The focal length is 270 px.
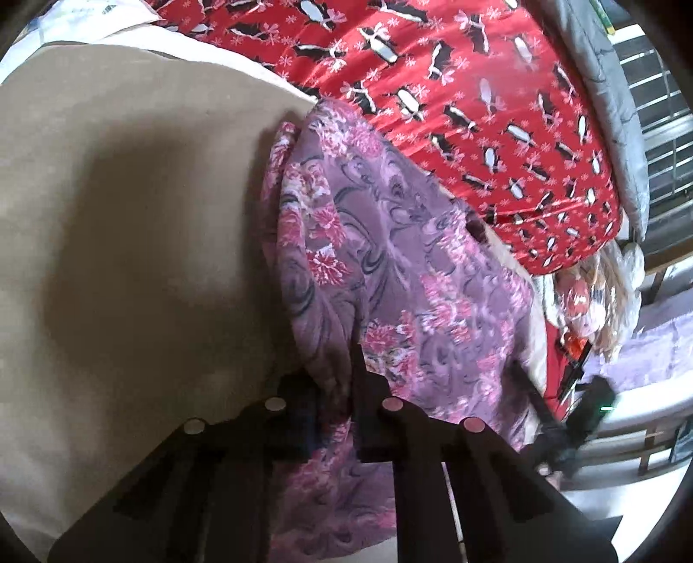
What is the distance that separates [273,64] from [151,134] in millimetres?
221

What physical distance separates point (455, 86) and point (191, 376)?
377 millimetres

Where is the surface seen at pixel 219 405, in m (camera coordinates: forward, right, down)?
(0.116, -0.058, 0.062)

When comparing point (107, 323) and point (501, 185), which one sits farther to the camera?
point (501, 185)

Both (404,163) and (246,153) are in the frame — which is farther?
(404,163)

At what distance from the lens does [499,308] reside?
260 millimetres

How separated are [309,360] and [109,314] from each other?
0.100 m

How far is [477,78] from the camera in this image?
21.0cm

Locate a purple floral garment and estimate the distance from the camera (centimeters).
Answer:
(390, 260), 16.4 centimeters

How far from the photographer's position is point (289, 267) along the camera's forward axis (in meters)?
0.106

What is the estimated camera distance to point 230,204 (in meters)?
0.141

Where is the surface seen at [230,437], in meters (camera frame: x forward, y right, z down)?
(0.062, -0.029, 0.044)

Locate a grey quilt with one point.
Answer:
(615,87)

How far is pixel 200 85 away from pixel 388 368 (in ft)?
0.757

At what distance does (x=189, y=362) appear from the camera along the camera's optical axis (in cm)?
11.3

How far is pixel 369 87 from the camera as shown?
10.26 inches

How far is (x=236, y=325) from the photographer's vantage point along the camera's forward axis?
0.131 meters

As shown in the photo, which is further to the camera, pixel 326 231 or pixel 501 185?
pixel 501 185

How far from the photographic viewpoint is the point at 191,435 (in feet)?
0.199
